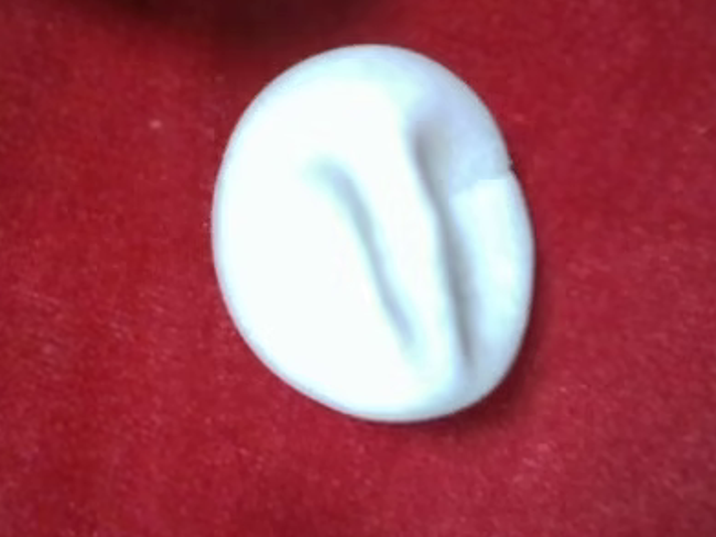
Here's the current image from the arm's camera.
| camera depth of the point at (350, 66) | 201 millimetres |
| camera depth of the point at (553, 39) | 241 millimetres |
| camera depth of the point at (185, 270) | 232 millimetres |
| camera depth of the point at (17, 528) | 232 millimetres |
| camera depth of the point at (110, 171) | 227 millimetres |
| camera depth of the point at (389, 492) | 245 millimetres |
